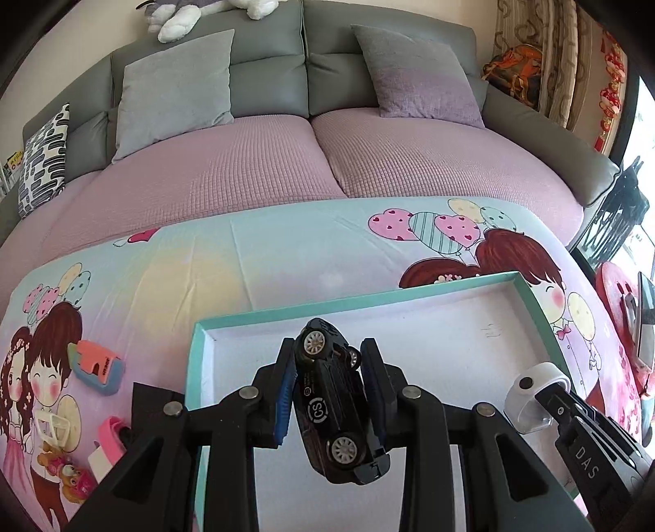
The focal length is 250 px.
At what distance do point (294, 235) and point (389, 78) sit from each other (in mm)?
642

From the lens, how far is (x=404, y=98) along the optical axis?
55.3 centimetres

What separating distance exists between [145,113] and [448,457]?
2.841 feet

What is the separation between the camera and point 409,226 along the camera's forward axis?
0.275 m

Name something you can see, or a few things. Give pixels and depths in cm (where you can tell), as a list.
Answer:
- cartoon-print cloth (287, 253): 24.8 cm
- white ring (532, 393)
- black toy car (334, 403): 8.7 cm
- teal-rimmed box lid (287, 313): 17.8 cm

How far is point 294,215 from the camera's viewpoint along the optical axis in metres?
0.289

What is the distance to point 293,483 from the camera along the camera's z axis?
0.125 m

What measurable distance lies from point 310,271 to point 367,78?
75.3 cm

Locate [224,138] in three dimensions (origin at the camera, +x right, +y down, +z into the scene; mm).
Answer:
(-240, -337, 485)

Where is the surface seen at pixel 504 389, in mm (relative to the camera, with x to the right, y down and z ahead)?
(148, 90, 157)

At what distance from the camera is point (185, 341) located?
0.189 m

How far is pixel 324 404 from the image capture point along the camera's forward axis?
0.288 feet

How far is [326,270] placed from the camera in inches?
9.25

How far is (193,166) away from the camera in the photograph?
0.398 m

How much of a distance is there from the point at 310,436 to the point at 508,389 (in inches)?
6.89

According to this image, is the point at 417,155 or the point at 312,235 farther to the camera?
the point at 417,155

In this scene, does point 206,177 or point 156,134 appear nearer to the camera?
point 206,177
